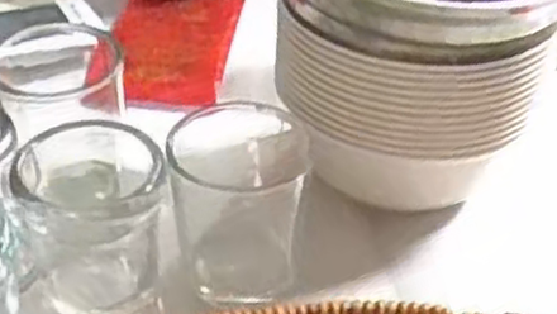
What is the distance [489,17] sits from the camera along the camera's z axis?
1.199 feet

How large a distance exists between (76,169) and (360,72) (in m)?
0.126

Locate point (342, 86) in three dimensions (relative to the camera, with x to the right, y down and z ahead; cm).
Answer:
(2.6, -2.8, 39.0)

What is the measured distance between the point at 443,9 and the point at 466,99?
36 mm

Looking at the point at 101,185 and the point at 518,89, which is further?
the point at 101,185

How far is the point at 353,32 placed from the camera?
36.7 centimetres

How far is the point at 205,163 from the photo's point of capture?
0.395 metres

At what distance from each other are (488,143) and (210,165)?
112 mm

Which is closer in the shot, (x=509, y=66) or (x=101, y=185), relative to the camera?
(x=509, y=66)

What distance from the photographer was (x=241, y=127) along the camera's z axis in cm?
38.5

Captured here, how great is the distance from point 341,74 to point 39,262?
0.141m

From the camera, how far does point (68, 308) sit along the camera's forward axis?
37.0cm

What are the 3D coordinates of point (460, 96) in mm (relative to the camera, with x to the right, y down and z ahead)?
(70, -23, 374)

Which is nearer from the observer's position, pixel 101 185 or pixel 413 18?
pixel 413 18

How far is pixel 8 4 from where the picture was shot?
20.88 inches

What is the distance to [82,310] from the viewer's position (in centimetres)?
36.9

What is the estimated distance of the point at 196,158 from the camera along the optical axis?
1.294ft

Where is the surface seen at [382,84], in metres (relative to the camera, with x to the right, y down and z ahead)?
(0.041, -0.029, 0.383)

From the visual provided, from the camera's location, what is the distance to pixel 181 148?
0.395 metres

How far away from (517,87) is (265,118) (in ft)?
0.320
